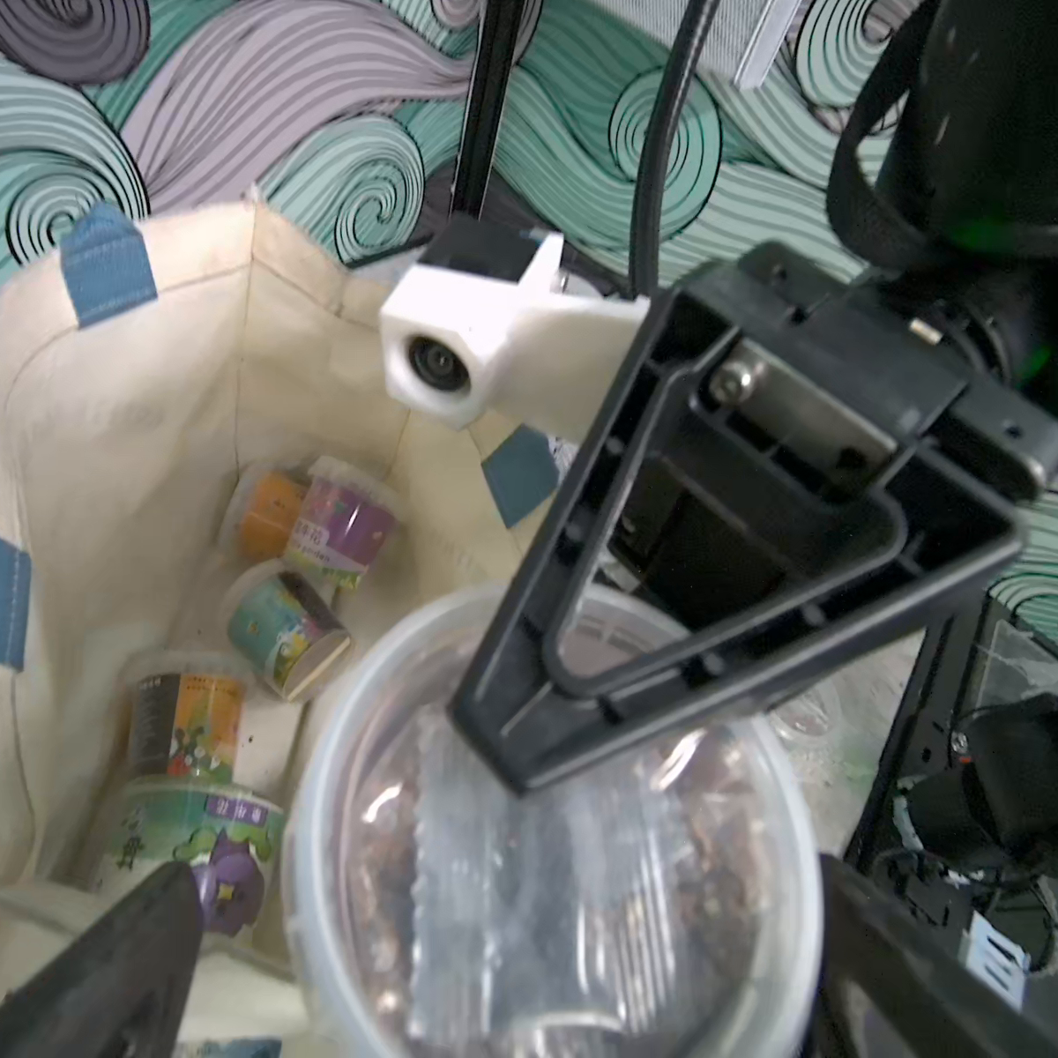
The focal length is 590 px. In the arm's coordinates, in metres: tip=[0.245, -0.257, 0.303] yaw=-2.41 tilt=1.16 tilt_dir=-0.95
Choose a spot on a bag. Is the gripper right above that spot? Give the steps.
Bag: pixel (175, 354)
Spot straight below the gripper: (497, 874)
Gap right in the picture ≈ -0.141 m
Gap up in the picture ≈ 0.237 m
Picture right, in the arm's axes = (cos(yaw), sin(yaw)) = (cos(-2.41), sin(-2.41)) = (-0.744, -0.668)
Picture up, in the arm's axes = (-sin(yaw), cos(yaw)) = (0.668, -0.744)
Move = gap right · picture right + gap up · picture up = -0.141 · (-0.744, -0.668) + 0.237 · (0.668, -0.744) = (0.263, -0.082) m
New position = tip + move = (0.245, -0.257) + (0.263, -0.082) = (0.508, -0.339) m
Distance to move = √(0.263² + (-0.082)²) = 0.275 m
Lined up (within 0.02 m)? 0.275 ≥ 0.02, so no
